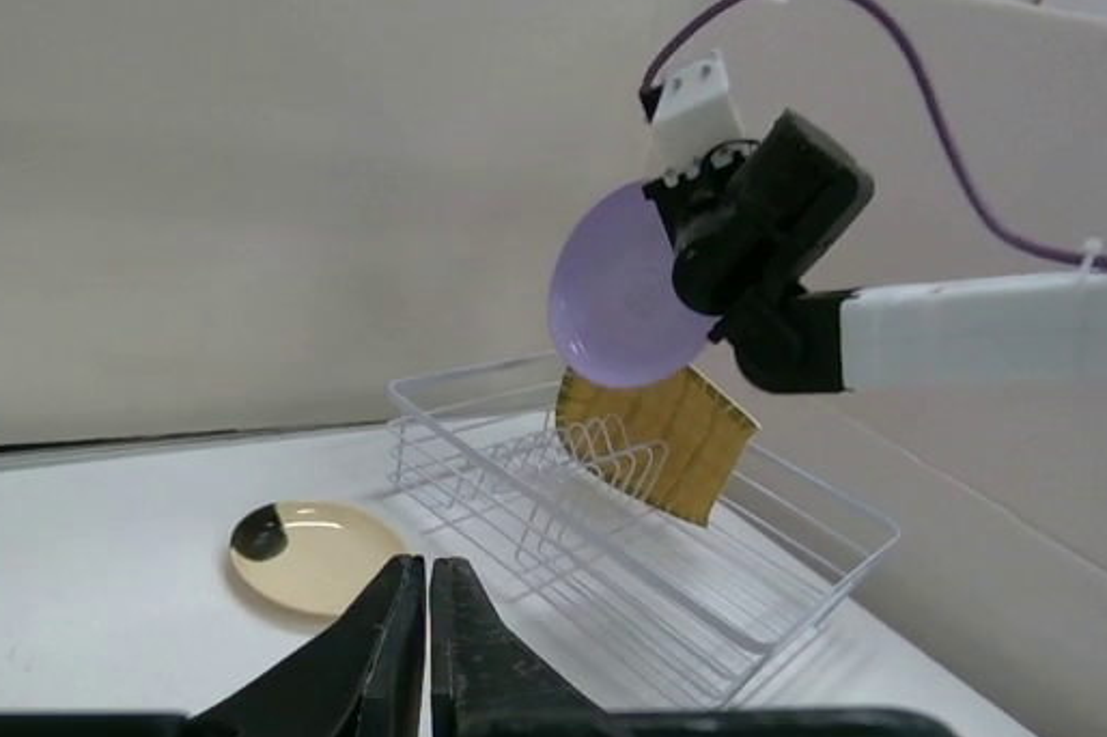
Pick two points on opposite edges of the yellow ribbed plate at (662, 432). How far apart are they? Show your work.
Physical size ≈ 20.4 cm
Opposite edges: (562, 378), (730, 471)
Size in the image = √((730 − 562)² + (471 − 378)²) = 192 px
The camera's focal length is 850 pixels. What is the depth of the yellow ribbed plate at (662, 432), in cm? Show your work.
Depth = focal length × physical size ÷ size in the image = 850 × 20.4 ÷ 192 = 90.3 cm
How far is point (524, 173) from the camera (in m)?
0.925
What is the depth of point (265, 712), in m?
0.079
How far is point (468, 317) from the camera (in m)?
0.987
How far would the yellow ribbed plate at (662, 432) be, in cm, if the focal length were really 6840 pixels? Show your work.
Depth = focal length × physical size ÷ size in the image = 6840 × 20.4 ÷ 192 = 726.8 cm
